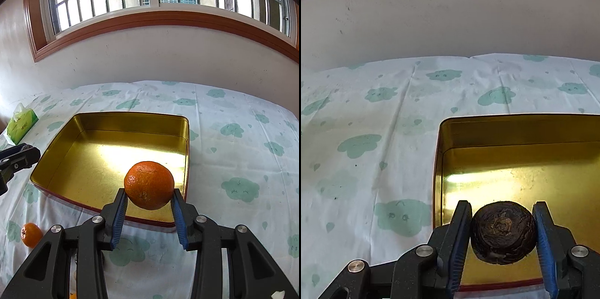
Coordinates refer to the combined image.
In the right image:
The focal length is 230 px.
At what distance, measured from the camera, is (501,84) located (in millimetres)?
386

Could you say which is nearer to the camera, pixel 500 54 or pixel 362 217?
pixel 362 217

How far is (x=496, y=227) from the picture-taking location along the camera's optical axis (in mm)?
102

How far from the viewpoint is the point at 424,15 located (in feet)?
1.724

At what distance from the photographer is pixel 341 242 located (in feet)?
0.695

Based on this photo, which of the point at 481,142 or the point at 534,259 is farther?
the point at 481,142

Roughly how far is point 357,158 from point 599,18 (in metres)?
0.665

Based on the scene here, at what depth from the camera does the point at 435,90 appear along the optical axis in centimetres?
38.8

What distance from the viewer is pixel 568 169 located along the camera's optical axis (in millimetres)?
247

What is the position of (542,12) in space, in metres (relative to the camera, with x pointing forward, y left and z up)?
(0.485, -0.220, 0.358)

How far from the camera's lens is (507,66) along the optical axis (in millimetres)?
430

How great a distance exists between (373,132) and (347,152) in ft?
0.161

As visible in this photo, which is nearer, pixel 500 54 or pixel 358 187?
pixel 358 187

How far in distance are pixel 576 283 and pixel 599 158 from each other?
9.84 inches

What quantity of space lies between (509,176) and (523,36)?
1.494 feet

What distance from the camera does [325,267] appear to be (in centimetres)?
19.2

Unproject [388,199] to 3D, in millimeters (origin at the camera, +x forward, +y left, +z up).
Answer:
(245, 69, -54)
